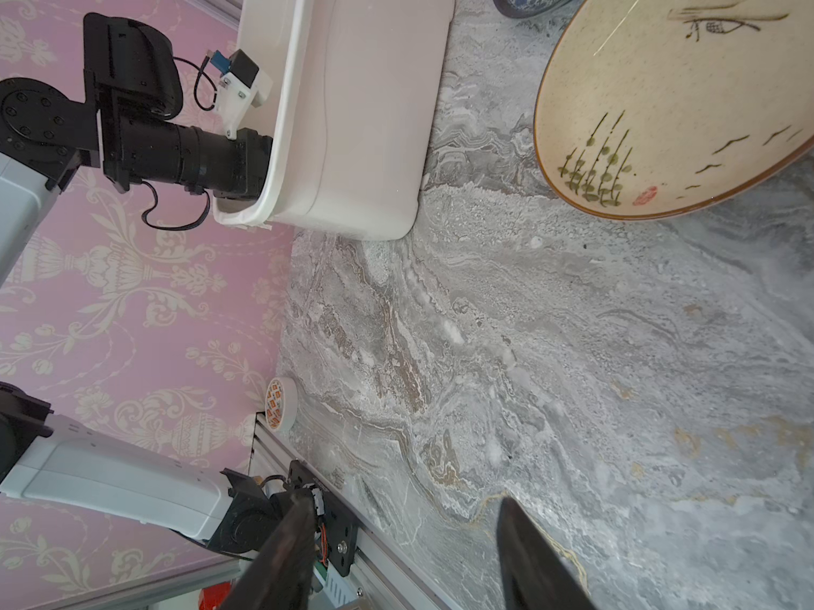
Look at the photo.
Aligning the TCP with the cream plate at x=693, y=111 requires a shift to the right.
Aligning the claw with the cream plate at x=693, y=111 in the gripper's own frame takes 7.2 in right and 3.7 in up.
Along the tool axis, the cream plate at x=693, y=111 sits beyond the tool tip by 7.7 in.
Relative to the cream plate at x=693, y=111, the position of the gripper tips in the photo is lower.
